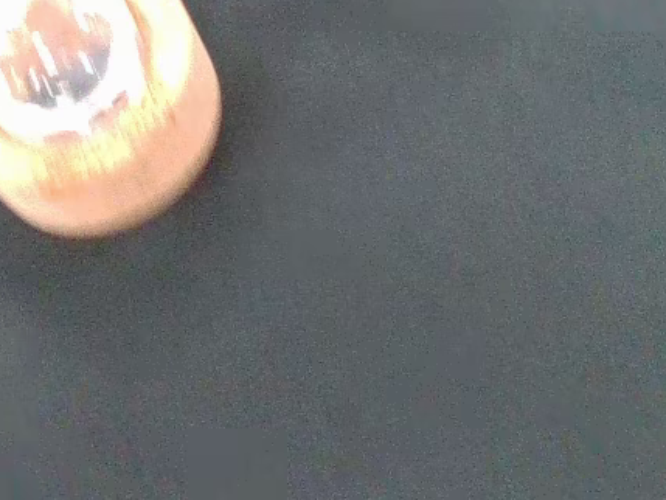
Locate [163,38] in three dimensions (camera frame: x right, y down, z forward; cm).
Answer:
(-4.8, -6.1, 26.8)

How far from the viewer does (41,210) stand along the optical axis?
0.273 meters

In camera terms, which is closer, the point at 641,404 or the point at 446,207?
the point at 641,404

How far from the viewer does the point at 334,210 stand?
0.278 metres

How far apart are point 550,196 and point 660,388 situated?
0.059 meters

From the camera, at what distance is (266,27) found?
12.09 inches

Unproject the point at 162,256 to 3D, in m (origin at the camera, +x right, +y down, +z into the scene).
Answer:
(-0.051, 0.002, 0.282)

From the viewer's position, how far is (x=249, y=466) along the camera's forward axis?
0.833 ft

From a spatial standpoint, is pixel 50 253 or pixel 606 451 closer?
pixel 606 451

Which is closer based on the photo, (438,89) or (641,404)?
(641,404)

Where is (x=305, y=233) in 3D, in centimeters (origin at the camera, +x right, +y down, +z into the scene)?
(-0.8, -0.5, 27.7)

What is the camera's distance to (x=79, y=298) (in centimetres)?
28.2

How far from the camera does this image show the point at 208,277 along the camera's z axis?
0.909 ft

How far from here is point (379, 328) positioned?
263 millimetres

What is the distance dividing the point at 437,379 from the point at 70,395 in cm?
10.4

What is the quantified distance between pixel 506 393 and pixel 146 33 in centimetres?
14.0

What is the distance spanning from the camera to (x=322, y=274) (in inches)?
10.69

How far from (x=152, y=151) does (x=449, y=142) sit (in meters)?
0.087

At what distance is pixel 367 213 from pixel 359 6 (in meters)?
0.073

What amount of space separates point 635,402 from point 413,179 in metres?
0.085

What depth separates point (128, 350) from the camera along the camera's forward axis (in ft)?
0.895
